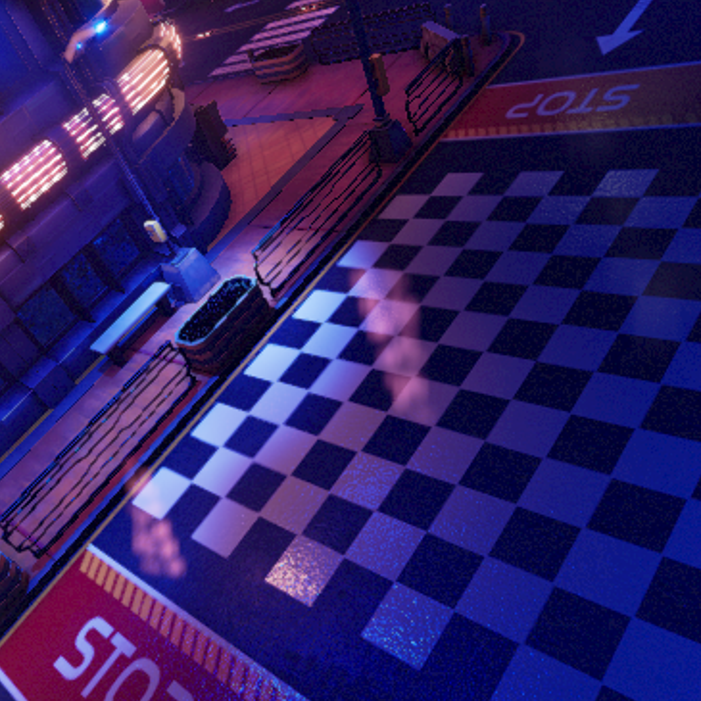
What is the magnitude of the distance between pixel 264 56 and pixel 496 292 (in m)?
17.5

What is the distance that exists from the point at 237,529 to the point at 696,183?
10622 millimetres

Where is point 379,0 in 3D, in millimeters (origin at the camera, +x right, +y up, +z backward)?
(870, 14349, -28917)

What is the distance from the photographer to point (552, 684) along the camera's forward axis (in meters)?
7.07

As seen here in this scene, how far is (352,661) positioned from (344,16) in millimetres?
28108

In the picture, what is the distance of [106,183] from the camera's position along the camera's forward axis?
578 inches

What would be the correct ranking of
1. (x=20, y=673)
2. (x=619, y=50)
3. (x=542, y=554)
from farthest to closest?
(x=619, y=50) > (x=20, y=673) > (x=542, y=554)

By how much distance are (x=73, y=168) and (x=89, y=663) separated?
1007 centimetres

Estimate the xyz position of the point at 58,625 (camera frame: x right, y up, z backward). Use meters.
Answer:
(-5.06, -4.77, -9.49)

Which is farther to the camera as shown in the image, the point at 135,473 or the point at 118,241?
the point at 118,241

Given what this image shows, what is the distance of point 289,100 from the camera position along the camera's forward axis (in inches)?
930

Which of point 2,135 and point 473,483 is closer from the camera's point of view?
point 473,483

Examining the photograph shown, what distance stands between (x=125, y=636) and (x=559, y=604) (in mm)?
6476

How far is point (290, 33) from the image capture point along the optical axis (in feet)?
99.8

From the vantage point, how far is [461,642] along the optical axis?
25.2 ft

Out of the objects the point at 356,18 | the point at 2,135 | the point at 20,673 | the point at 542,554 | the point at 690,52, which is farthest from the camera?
the point at 690,52

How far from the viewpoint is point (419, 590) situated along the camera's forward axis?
27.4ft

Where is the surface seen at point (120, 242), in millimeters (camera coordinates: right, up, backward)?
(-6092, 2756, -15971)

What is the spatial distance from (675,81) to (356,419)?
11.1 meters

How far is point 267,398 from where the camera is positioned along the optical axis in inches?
484

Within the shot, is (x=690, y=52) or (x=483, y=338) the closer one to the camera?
(x=483, y=338)

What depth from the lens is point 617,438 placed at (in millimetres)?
9379

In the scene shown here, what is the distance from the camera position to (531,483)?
920cm
